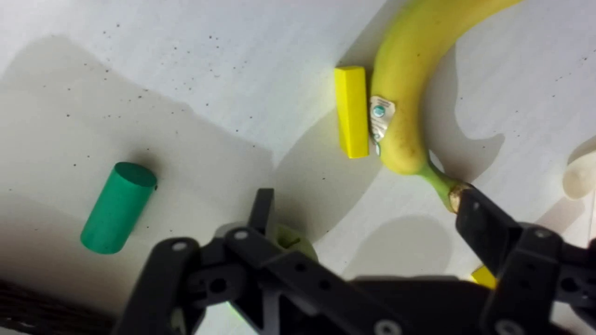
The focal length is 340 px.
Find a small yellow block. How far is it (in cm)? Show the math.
Location: (350, 78)
Edges: (349, 66), (355, 158)
Size in pixels = √((355 - 349)² + (158 - 66)²) = 92 px
Actual size ≈ 6.2 cm
Distance from the camera = focal length × actual size / size in pixels = 340 × 6.2 / 92 = 22.9 cm
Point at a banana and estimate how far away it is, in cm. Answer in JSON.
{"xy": [433, 21], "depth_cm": 20.9}
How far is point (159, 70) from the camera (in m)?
0.23
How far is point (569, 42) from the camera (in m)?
0.26
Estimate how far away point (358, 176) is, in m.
0.27
